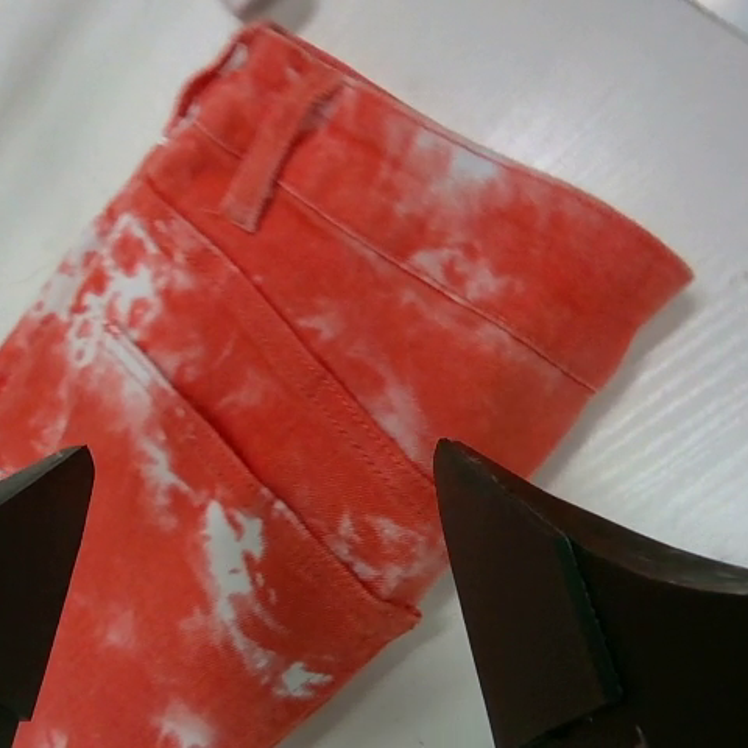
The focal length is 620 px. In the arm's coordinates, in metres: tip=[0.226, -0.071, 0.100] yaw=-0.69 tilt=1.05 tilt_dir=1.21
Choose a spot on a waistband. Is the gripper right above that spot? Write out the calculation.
Waistband: pixel (452, 234)
Where the gripper would land: (345, 452)
Offset right in the picture ≈ 0.035 m
Offset up in the picture ≈ 0.065 m
Picture right, in the arm's axes = (cos(yaw), sin(yaw)) = (cos(-0.69), sin(-0.69)) = (0.771, -0.637)
Picture up, in the arm's axes = (-sin(yaw), cos(yaw)) = (0.637, 0.771)
Move = offset right × picture right + offset up × picture up = 0.035 × (0.771, -0.637) + 0.065 × (0.637, 0.771) = (0.068, 0.028) m
Target = tip + move = (0.226, -0.071) + (0.068, 0.028) = (0.294, -0.043) m
Length of the move = √(0.068² + 0.028²) = 0.074 m
Lined up (within 0.02 m)? 0.074 ≥ 0.02, so no
